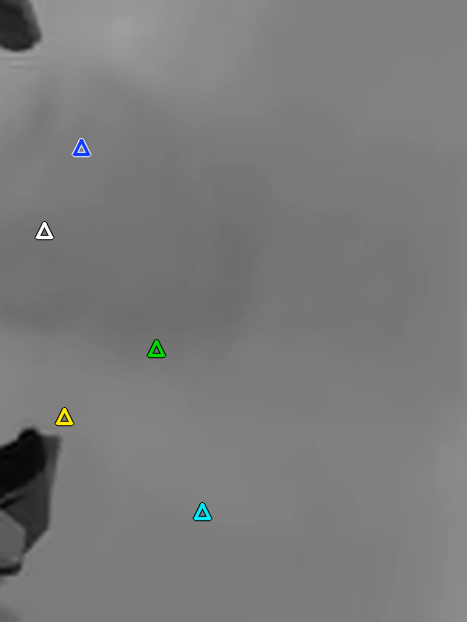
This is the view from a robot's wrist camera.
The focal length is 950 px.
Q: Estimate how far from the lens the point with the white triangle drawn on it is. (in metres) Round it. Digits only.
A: 0.28
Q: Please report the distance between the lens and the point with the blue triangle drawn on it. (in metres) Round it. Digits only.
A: 0.28
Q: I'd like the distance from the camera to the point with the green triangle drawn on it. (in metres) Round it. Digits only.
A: 0.29
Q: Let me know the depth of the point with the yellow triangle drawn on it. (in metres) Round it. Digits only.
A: 0.30
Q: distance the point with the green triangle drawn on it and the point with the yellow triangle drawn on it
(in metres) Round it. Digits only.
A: 0.04
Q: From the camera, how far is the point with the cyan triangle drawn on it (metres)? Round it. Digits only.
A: 0.30
